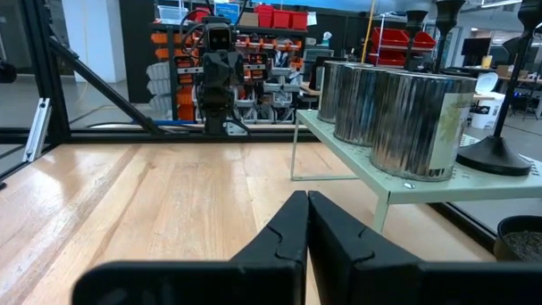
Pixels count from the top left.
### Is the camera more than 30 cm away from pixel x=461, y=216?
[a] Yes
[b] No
a

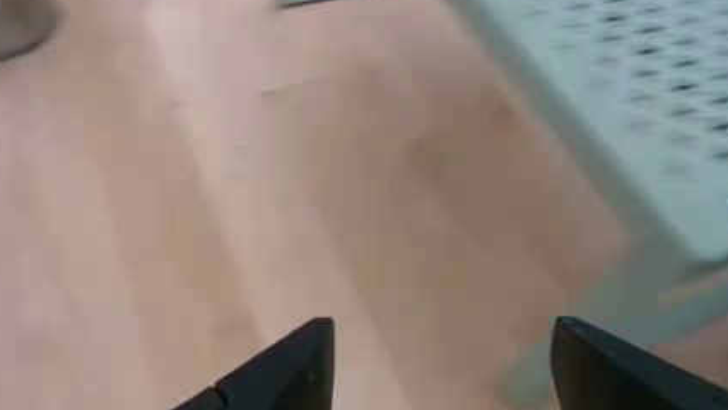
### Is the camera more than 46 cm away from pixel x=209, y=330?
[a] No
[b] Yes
a

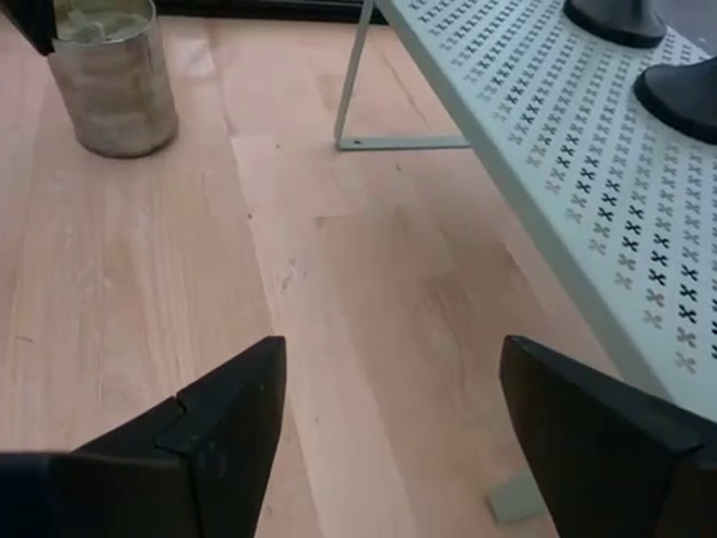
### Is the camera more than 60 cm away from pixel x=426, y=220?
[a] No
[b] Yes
a

